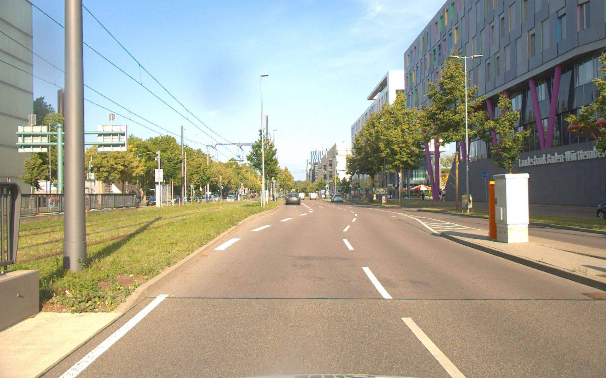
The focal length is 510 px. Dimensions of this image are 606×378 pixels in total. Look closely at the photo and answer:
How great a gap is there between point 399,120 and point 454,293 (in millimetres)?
51287

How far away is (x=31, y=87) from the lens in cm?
6809

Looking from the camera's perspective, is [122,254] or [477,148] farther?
[477,148]

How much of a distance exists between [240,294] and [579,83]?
43987 millimetres

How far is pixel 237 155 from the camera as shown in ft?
201

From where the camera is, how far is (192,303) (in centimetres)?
681

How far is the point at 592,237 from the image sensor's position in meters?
16.2

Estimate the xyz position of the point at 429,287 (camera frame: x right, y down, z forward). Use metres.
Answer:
(1.92, 1.53, 8.07)

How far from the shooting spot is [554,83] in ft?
148

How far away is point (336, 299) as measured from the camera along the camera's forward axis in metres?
7.16

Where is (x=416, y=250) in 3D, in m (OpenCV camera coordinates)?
(2.74, 1.57, 12.93)

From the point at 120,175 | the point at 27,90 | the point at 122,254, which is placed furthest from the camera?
the point at 120,175

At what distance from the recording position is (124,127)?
4678cm

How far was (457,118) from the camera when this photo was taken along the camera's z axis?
3774 cm

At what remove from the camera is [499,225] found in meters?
14.3

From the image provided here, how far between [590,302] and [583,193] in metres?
38.2

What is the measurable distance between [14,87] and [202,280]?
219ft

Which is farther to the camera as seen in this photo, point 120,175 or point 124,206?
point 120,175

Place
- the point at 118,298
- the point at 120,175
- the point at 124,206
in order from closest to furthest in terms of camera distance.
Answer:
the point at 118,298
the point at 124,206
the point at 120,175

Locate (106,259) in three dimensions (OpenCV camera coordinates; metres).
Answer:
(-4.02, 1.40, 10.16)

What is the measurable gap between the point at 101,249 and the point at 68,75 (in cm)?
487

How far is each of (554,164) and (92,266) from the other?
4449cm

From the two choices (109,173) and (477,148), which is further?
(109,173)
